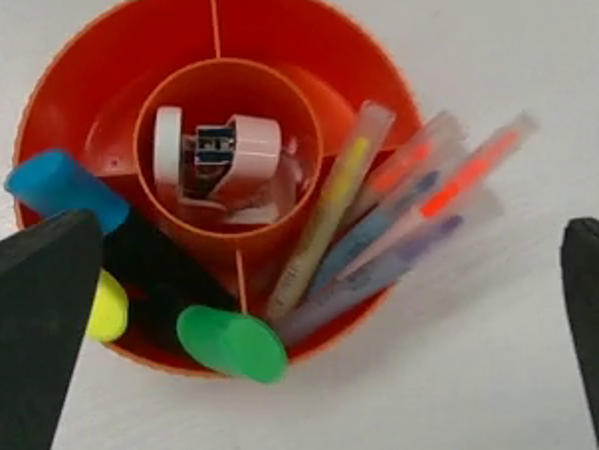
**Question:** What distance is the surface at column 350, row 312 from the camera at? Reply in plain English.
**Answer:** Estimated at 285 mm.

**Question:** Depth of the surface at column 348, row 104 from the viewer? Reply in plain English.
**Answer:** Estimated at 352 mm.

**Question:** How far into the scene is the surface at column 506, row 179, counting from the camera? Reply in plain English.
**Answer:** The depth is 387 mm.

